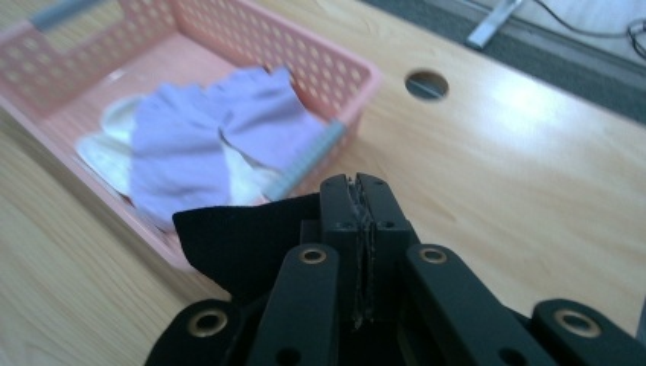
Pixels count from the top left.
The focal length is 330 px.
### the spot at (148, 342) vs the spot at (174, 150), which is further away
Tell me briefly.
The spot at (174, 150) sits farther back.

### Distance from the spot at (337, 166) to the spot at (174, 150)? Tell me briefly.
That's roughly 0.151 m.

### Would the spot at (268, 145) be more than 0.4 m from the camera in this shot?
Nope

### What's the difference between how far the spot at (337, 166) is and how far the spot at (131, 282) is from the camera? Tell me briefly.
0.053 m farther.

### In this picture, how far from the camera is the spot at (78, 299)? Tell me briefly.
Roughly 0.262 m.

